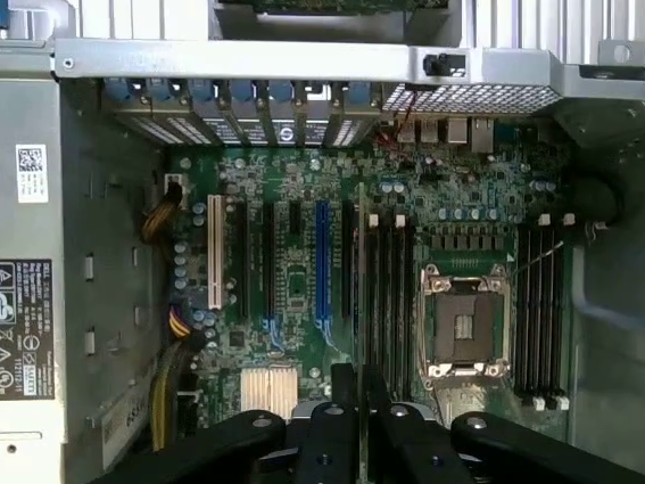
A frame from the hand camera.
* **true distance point (122, 132) to point (32, 445):** 6.8 inches.
* **point (286, 113)–point (156, 0) distance:** 7.9 inches.
* **point (122, 132) depth (from camera):** 10.5 inches.
* **Euclidean point (137, 220)–point (511, 88):** 9.4 inches.
* **distance camera to point (511, 88):** 9.0 inches.
* **point (286, 113)/point (32, 445) farther from lens:** Point (286, 113).
* **camera depth of point (137, 220):** 11.6 inches.
* **point (305, 58) depth value:** 7.8 inches.
